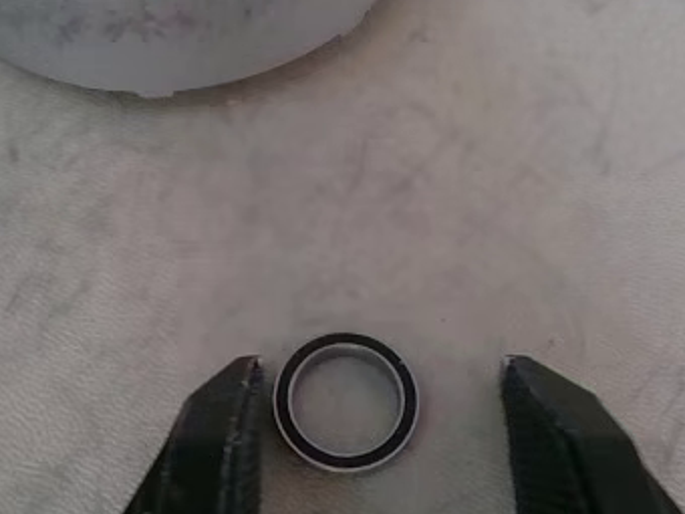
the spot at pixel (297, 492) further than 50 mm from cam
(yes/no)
Yes.
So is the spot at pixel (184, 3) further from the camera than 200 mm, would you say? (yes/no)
No.
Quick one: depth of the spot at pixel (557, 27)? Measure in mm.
The spot at pixel (557, 27) sits about 148 mm away.
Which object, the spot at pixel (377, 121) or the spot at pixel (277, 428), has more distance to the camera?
The spot at pixel (377, 121) sits farther back.
